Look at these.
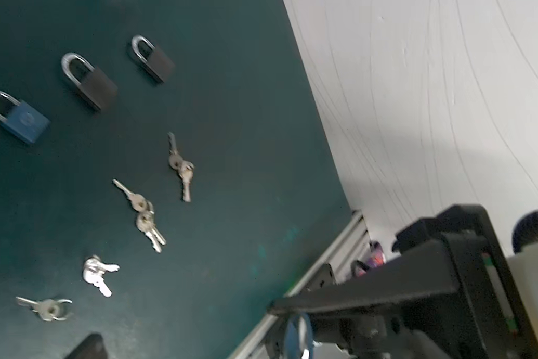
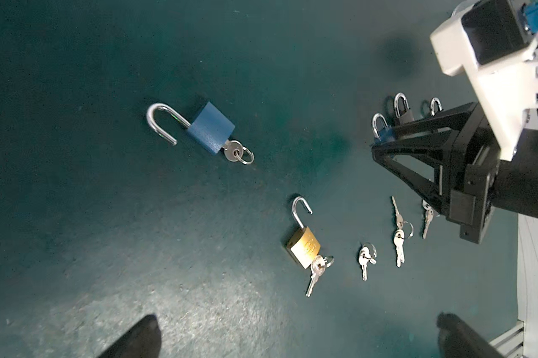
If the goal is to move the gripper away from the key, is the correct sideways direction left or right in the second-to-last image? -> right
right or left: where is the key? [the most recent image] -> right
